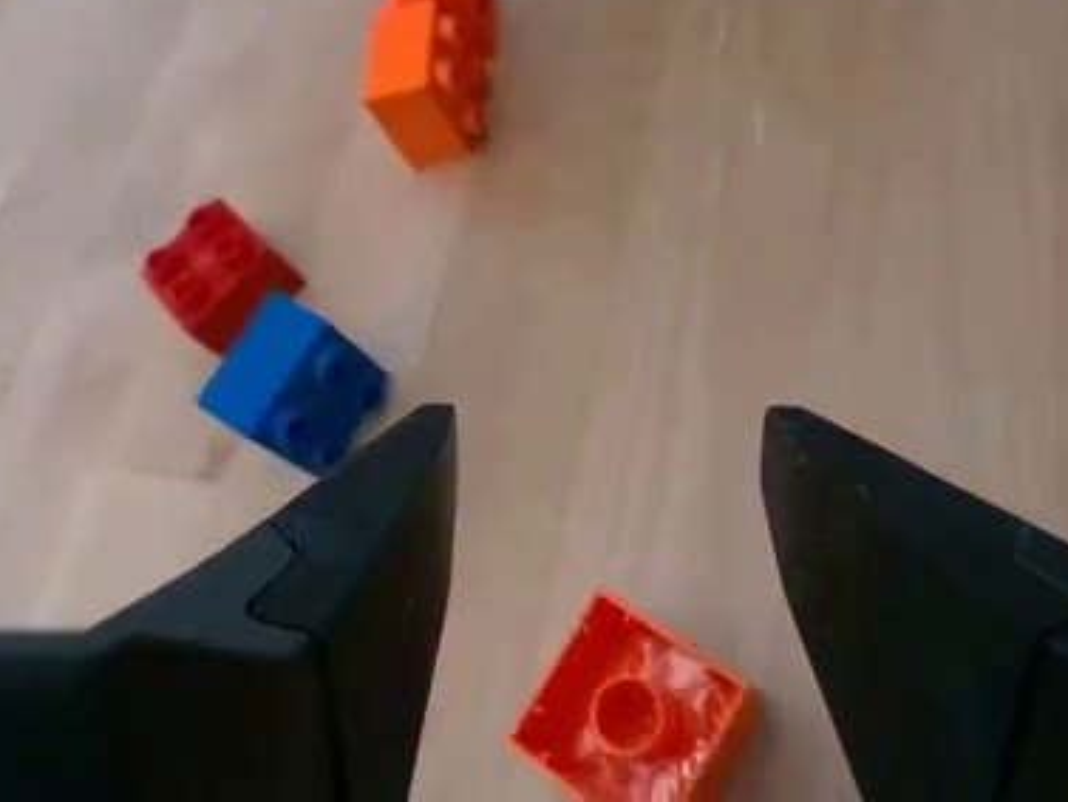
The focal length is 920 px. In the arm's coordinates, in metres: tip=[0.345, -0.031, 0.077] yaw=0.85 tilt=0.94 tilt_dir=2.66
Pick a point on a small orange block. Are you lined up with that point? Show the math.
Small orange block: at (630, 704)
Going straight down, the gripper lands at: (710, 620)
Error right in the picture ≈ -0.013 m
Error up in the picture ≈ -0.017 m
Picture right, in the arm's axes = (cos(yaw), sin(yaw)) = (cos(0.85), sin(0.85)) = (0.660, 0.751)
Picture up, in the arm's axes = (-sin(yaw), cos(yaw)) = (-0.751, 0.660)
Move = error right · picture right + error up · picture up = -0.013 · (0.660, 0.751) + (-0.017) · (-0.751, 0.660) = (0.004, -0.021) m
New position = tip + move = (0.345, -0.031) + (0.004, -0.021) = (0.349, -0.052) m
Length of the move = √(0.004² + (-0.021)²) = 0.021 m
Lined up (within 0.02 m)? 0.021 ≥ 0.02, so no
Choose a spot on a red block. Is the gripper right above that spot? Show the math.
Red block: at (211, 273)
Going straight down, the gripper lands at: (710, 620)
Error right in the picture ≈ -0.121 m
Error up in the picture ≈ 0.096 m
Picture right, in the arm's axes = (cos(yaw), sin(yaw)) = (cos(0.85), sin(0.85)) = (0.660, 0.751)
Picture up, in the arm's axes = (-sin(yaw), cos(yaw)) = (-0.751, 0.660)
Move = error right · picture right + error up · picture up = -0.121 · (0.660, 0.751) + 0.096 · (-0.751, 0.660) = (-0.152, -0.028) m
New position = tip + move = (0.345, -0.031) + (-0.152, -0.028) = (0.193, -0.059) m
Length of the move = √((-0.152)² + (-0.028)²) = 0.155 m
Lined up (within 0.02 m)? 0.155 ≥ 0.02, so no
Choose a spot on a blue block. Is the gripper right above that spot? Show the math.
Blue block: at (293, 383)
Going straight down, the gripper lands at: (710, 620)
Error right in the picture ≈ -0.084 m
Error up in the picture ≈ 0.051 m
Picture right, in the arm's axes = (cos(yaw), sin(yaw)) = (cos(0.85), sin(0.85)) = (0.660, 0.751)
Picture up, in the arm's axes = (-sin(yaw), cos(yaw)) = (-0.751, 0.660)
Move = error right · picture right + error up · picture up = -0.084 · (0.660, 0.751) + 0.051 · (-0.751, 0.660) = (-0.094, -0.029) m
New position = tip + move = (0.345, -0.031) + (-0.094, -0.029) = (0.251, -0.060) m
Length of the move = √((-0.094)² + (-0.029)²) = 0.098 m
Lined up (within 0.02 m)? 0.098 ≥ 0.02, so no
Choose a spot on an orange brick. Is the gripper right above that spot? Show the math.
Orange brick: at (434, 41)
Going straight down, the gripper lands at: (710, 620)
Error right in the picture ≈ -0.053 m
Error up in the picture ≈ 0.145 m
Picture right, in the arm's axes = (cos(yaw), sin(yaw)) = (cos(0.85), sin(0.85)) = (0.660, 0.751)
Picture up, in the arm's axes = (-sin(yaw), cos(yaw)) = (-0.751, 0.660)
Move = error right · picture right + error up · picture up = -0.053 · (0.660, 0.751) + 0.145 · (-0.751, 0.660) = (-0.144, 0.056) m
New position = tip + move = (0.345, -0.031) + (-0.144, 0.056) = (0.201, 0.025) m
Length of the move = √((-0.144)² + 0.056²) = 0.155 m
Lined up (within 0.02 m)? 0.155 ≥ 0.02, so no
